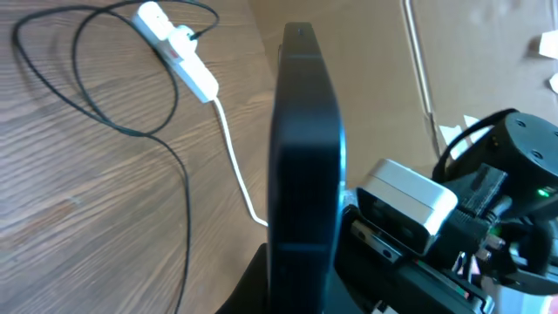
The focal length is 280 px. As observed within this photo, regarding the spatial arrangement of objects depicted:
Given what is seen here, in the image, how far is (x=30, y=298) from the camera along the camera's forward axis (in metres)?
0.299

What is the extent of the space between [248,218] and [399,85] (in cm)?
60.6

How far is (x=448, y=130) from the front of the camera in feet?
2.863

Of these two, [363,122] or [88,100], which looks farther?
[363,122]

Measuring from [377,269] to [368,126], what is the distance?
0.817 m

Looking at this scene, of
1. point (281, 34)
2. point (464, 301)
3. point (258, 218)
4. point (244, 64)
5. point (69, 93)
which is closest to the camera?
point (464, 301)

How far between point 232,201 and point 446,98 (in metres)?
0.695

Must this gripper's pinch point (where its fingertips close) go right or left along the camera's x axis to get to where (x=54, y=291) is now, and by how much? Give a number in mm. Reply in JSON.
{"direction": "left", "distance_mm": 254}

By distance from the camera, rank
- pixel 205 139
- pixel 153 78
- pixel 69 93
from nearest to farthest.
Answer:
pixel 69 93
pixel 153 78
pixel 205 139

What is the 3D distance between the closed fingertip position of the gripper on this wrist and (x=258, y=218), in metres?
0.630

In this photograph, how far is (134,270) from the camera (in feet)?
1.329

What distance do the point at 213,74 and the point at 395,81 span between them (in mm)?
551

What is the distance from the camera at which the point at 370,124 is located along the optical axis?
943mm

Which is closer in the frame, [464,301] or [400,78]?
[464,301]

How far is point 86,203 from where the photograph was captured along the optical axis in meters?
0.367

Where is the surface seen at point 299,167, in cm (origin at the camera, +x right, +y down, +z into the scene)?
(0.3, 0.2, 4.4)

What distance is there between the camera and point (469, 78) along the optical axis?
802 mm

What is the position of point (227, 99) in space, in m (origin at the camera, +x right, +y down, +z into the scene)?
(-0.128, -0.142, 0.699)

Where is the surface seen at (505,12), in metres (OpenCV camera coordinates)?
(0.582, -0.374, 0.723)

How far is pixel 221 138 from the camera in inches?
25.48

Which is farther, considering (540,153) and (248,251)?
(248,251)

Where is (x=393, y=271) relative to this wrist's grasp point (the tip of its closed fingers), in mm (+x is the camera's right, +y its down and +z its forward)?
(71, 37, 78)

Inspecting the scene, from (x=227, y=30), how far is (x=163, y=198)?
510mm

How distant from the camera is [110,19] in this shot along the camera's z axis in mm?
452

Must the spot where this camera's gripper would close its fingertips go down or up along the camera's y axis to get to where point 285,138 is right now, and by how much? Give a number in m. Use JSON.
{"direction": "up", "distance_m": 0.037}

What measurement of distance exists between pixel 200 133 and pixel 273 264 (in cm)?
56.6

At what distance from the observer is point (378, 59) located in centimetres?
85.8
